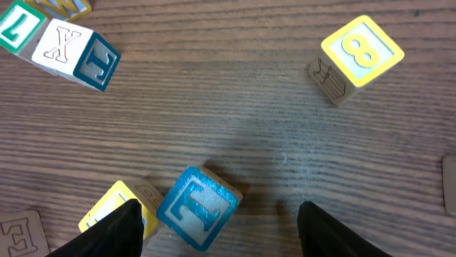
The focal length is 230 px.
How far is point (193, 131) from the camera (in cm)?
14.2
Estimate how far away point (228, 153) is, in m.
0.136
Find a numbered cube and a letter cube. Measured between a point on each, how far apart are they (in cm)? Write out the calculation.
Numbered cube: pixel (361, 52), depth ≈ 10.7 cm
Letter cube: pixel (201, 200), depth ≈ 10.2 cm
Offset in the image plane ≈ 10.0 cm
Depth offset = 10.7 − 10.2 = 0.5 cm
Total distance = √(offset in the image plane² + depth offset²) = √(10.0² + 0.5²) = 10.0 cm
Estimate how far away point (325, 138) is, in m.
0.131
